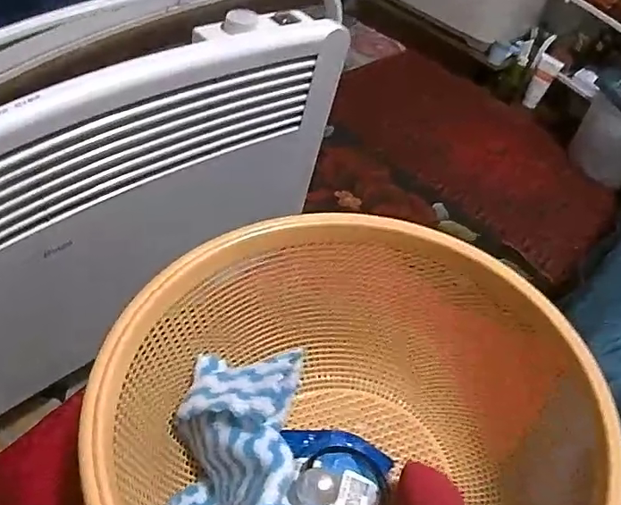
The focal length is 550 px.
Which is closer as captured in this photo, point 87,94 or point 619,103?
point 87,94

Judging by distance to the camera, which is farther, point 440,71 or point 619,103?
point 440,71

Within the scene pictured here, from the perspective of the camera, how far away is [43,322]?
600 mm

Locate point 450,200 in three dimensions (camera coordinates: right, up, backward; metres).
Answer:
(0.304, 0.120, -1.183)

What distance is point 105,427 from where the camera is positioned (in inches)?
8.89

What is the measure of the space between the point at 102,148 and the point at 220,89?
12.9cm

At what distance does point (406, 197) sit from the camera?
1.160 m

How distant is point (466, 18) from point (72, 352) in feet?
4.541

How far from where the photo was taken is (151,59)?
1.565 feet

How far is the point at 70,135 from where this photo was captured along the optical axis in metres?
0.453

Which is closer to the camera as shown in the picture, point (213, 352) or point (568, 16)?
point (213, 352)

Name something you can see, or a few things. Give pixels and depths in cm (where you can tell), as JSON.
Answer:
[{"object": "yellow mesh basket", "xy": [506, 330]}, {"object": "white panel heater", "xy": [24, 221], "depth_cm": 48.1}, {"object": "red pouch", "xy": [431, 504], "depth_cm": 27.9}, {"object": "blue-and-white wavy cloth", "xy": [238, 463], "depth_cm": 26.5}]

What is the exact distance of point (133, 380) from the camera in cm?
26.2

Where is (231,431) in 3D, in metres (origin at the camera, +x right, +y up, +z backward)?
(-0.042, -0.091, -0.271)

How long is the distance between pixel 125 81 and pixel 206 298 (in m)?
0.259

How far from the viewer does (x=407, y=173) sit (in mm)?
1218

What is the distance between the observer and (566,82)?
1.481m

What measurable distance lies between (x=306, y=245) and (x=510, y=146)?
122.1cm
